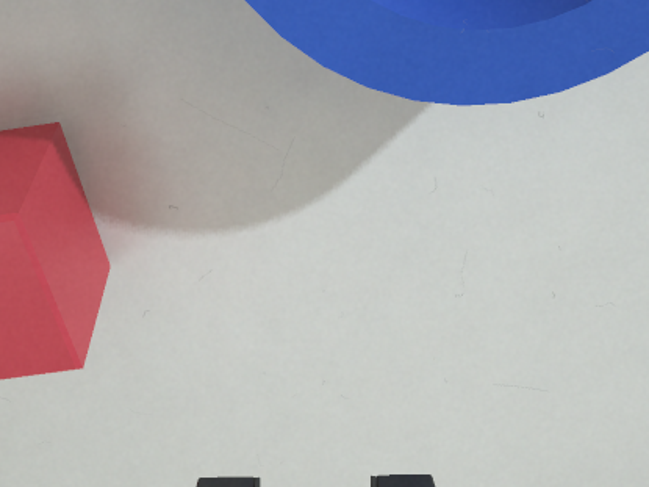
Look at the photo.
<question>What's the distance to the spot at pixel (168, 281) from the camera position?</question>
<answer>It's 24 cm away.</answer>
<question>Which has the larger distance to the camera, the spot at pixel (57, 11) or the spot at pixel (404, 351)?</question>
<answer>Looks like the spot at pixel (404, 351).</answer>
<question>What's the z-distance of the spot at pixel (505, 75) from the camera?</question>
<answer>16 cm or so.</answer>
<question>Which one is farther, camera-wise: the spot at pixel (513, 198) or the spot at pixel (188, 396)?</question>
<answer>I'd go with the spot at pixel (188, 396).</answer>
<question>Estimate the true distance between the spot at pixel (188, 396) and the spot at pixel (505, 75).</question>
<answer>My estimate is 15 cm.</answer>
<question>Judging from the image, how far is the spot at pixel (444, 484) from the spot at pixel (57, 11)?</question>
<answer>About 19 cm, straight-line.</answer>
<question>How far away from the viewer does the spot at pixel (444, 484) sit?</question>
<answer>It's about 30 cm away.</answer>
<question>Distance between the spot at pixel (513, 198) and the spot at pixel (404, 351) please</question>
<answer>About 6 cm, straight-line.</answer>
